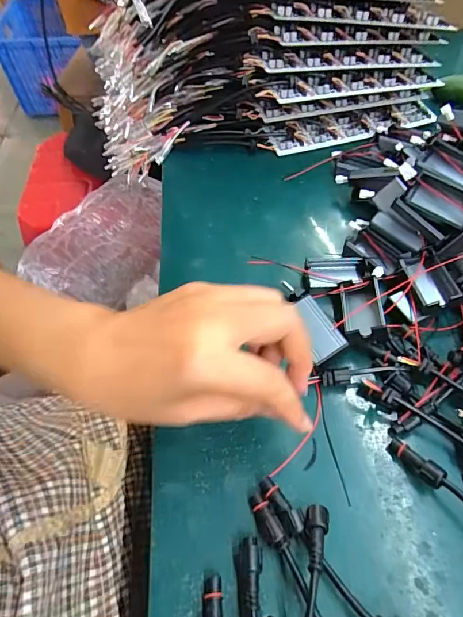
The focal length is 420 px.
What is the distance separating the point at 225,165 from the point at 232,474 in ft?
1.01

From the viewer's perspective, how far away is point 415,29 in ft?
1.41

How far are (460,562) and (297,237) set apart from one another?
265mm

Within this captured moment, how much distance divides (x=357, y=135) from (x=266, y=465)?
0.37m

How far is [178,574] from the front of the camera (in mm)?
248

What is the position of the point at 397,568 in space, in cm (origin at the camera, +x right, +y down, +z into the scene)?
(9.6, 14.7, 24.2)

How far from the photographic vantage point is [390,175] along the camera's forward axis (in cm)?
36.5

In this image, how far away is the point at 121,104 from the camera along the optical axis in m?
0.46

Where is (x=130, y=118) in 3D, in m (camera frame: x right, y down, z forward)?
(-0.114, -0.220, 0.476)

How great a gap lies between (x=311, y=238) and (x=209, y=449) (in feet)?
0.68

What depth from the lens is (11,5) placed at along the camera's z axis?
1971 mm

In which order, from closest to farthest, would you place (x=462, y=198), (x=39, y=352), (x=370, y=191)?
(x=39, y=352), (x=462, y=198), (x=370, y=191)

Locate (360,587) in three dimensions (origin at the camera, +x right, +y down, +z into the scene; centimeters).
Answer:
(7.3, 15.5, 24.0)

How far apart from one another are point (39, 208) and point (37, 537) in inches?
24.91

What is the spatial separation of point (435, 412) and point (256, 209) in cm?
23.9

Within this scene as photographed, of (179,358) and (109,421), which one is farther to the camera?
(109,421)

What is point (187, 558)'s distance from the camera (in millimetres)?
251

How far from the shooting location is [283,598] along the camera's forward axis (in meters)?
0.24

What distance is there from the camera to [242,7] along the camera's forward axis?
1.319 feet

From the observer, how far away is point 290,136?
456 millimetres

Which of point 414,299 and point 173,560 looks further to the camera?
point 414,299

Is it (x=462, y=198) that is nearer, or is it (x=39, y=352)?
(x=39, y=352)

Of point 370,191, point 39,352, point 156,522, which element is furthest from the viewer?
point 370,191
